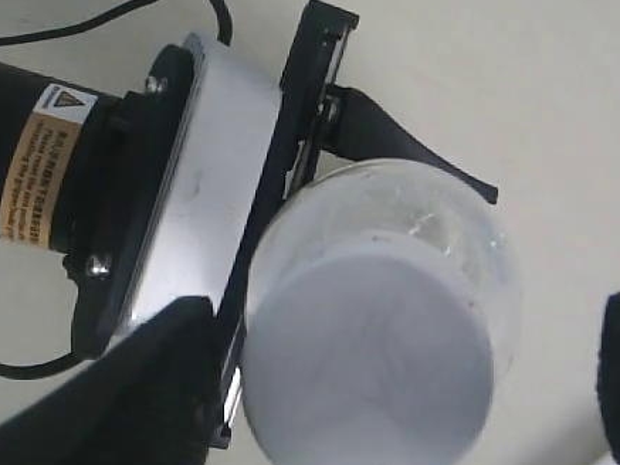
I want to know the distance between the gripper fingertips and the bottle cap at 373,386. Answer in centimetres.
1.6 cm, roughly.
